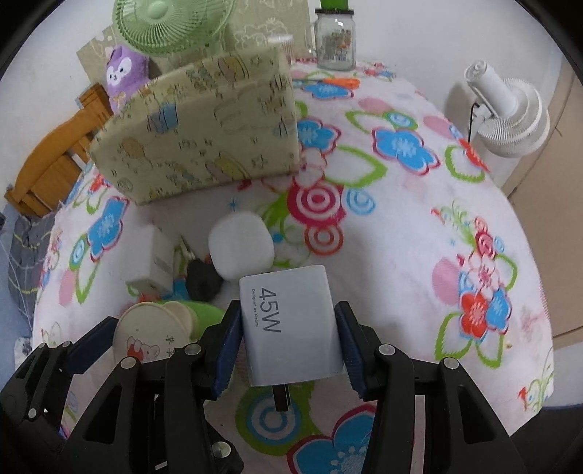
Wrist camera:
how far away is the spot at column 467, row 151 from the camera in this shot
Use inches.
8.0 in

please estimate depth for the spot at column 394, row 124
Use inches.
9.0 in

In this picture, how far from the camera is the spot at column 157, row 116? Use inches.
4.9 in

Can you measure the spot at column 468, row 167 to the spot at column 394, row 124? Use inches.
4.2 in

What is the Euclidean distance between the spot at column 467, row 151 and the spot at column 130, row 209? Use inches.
16.9 in

